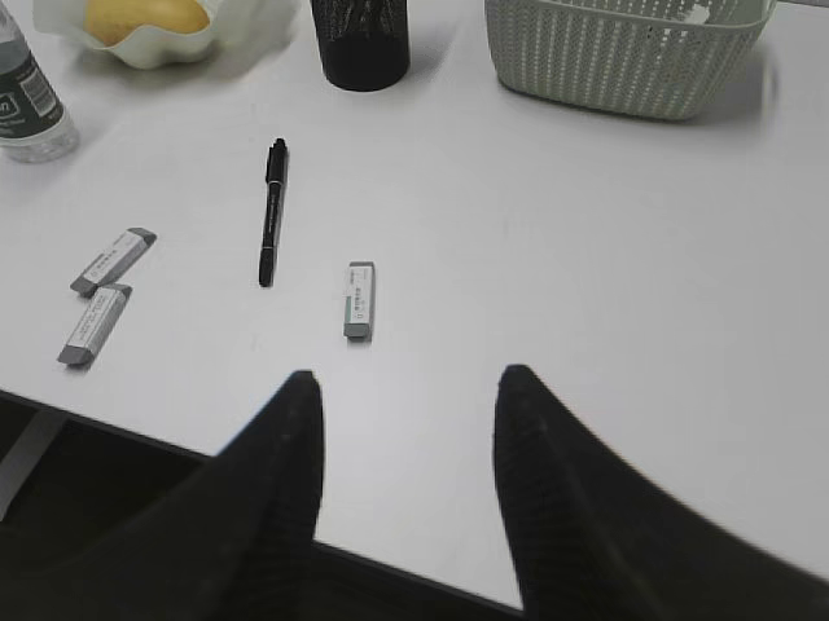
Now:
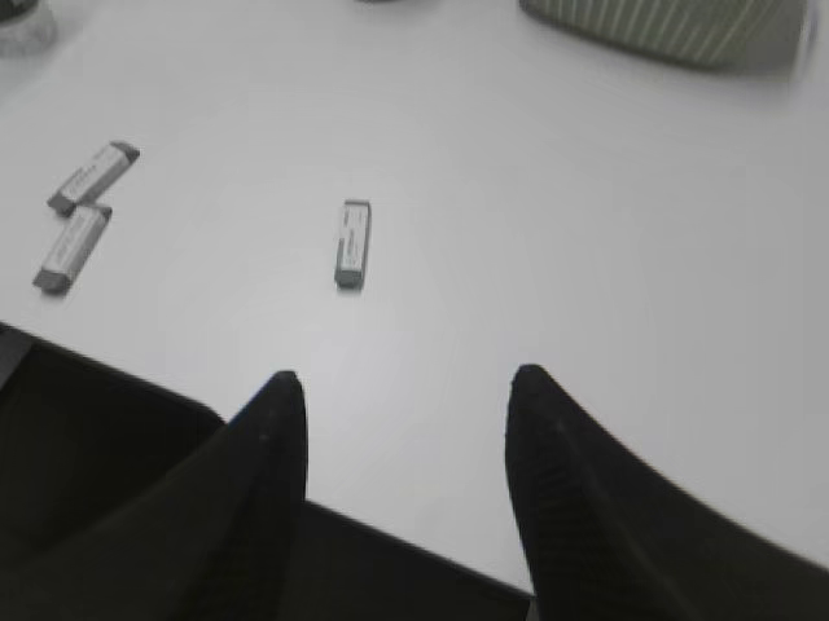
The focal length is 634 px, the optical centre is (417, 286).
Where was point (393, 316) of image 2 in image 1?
[402, 365]
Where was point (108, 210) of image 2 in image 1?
[127, 288]
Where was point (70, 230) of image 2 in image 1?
[92, 309]
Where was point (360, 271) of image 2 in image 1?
[368, 323]
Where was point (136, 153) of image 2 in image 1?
[153, 236]
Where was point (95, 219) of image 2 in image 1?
[115, 297]
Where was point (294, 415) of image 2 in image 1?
on the gripper
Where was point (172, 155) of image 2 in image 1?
[188, 236]
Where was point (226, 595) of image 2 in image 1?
on the gripper
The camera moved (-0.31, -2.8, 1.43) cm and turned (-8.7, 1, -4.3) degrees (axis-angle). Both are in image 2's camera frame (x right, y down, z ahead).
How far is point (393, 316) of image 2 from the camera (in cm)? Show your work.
In image 1: (402, 365)
Lens distortion: small
With the camera's turn undone = (402, 365) rotated by (8.7, -1, 4.3) degrees = (389, 267)
Disparity in y = 267 - 316 = -49 px
Pixels from centre = 267 - 286 = -19 px
Depth = (focal length × move down - pixels from centre × move ahead) / disparity = (634 × (-2.8) - (-19) × 1.43) / (-49) = (-1775.2 - (-27.17)) / (-49) = -1748.03 / (-49) = 35.7 cm
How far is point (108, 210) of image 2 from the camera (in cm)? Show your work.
In image 1: (127, 288)
Lens distortion: small
With the camera's turn undone = (127, 288) rotated by (8.7, -1, 4.3) degrees = (114, 168)
Disparity in y = 168 - 210 = -42 px
Pixels from centre = 168 - 286 = -118 px
Depth = (focal length × move down - pixels from centre × move ahead) / disparity = (634 × (-2.8) - (-118) × 1.43) / (-42) = (-1775.2 - (-168.74)) / (-42) = -1606.46 / (-42) = 38.2 cm
